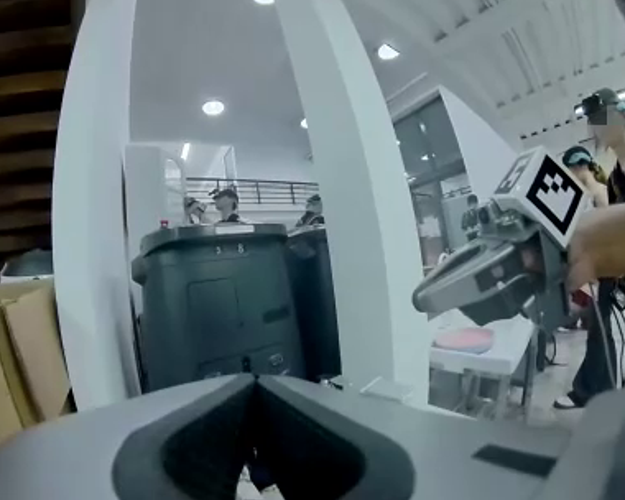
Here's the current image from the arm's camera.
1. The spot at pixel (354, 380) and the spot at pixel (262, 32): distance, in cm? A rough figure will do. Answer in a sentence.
I'd say 402 cm.
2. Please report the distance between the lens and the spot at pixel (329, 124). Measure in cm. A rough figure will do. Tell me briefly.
Close to 85 cm.
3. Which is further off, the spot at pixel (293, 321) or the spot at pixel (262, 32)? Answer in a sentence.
The spot at pixel (262, 32) is the farther one.
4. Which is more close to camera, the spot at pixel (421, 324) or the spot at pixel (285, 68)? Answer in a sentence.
Pretty sure it's the spot at pixel (421, 324).
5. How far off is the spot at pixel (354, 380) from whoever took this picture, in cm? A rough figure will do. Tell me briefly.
Depth: 85 cm.
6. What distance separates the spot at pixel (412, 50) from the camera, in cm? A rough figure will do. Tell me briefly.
Depth: 164 cm.
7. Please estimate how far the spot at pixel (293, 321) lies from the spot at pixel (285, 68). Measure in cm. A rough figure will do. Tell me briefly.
Estimated: 402 cm.
